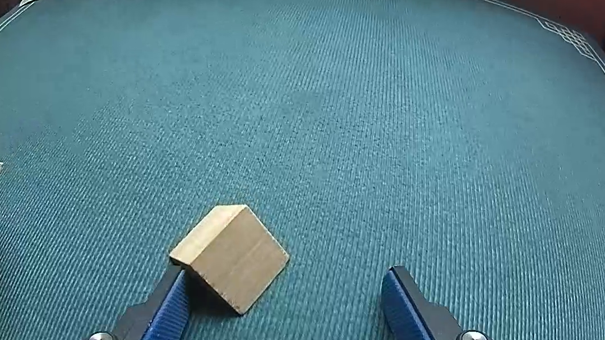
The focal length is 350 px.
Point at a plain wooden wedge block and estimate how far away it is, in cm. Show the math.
Pixel: (233, 260)
Edge pixels: (197, 223), (269, 285)
Size in pixels = √((269 - 197)² + (285 - 223)²) = 95 px
Real size ≈ 3.4 cm
Depth = focal length · real size / size in pixels = 350 · 3.4 / 95 = 12.5 cm
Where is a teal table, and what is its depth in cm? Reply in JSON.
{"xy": [343, 67], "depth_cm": 20.3}
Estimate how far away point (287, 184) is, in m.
0.150
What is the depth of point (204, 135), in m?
0.167
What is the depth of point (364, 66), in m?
0.205
